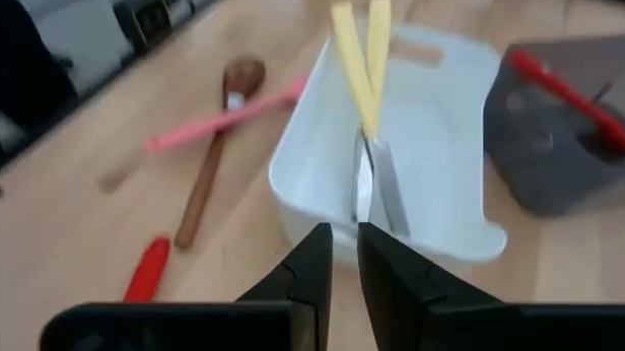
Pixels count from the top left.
Query: Depth of the spot at (x=244, y=119) from the viewer?
(1) 311 millimetres
(2) 187 millimetres
(3) 518 millimetres
(4) 112 millimetres
Result: (1)
Query: Which of the spot at (x=86, y=72) and the spot at (x=25, y=163) is at the greater distance from the camera?
(1) the spot at (x=86, y=72)
(2) the spot at (x=25, y=163)
Result: (1)
Query: What distance is there between the spot at (x=261, y=134) and the spot at (x=86, y=72)?
(1) 200 millimetres
(2) 432 millimetres
(3) 933 millimetres
(4) 93 millimetres
Result: (1)
Query: What's the depth of the spot at (x=584, y=274) in this frame?
(1) 164 millimetres
(2) 255 millimetres
Result: (2)
Query: Camera-to-spot at (x=261, y=134) range?
(1) 628 millimetres
(2) 311 millimetres
(3) 1267 millimetres
Result: (2)
Query: is the spot at (x=168, y=136) closer than 200 millimetres to the camera
(1) Yes
(2) No
Result: (2)
Query: Distance of the spot at (x=336, y=70) from the lens?
(1) 456 millimetres
(2) 280 millimetres
(3) 106 millimetres
(4) 173 millimetres
Result: (2)
